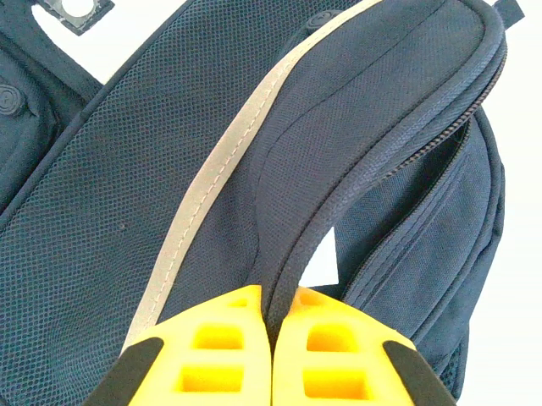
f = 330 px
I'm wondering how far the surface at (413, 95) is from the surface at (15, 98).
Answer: About 16.7 cm apart.
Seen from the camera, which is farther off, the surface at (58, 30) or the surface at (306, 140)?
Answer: Farther: the surface at (58, 30)
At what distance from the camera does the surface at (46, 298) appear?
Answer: I'd say 14.9 cm.
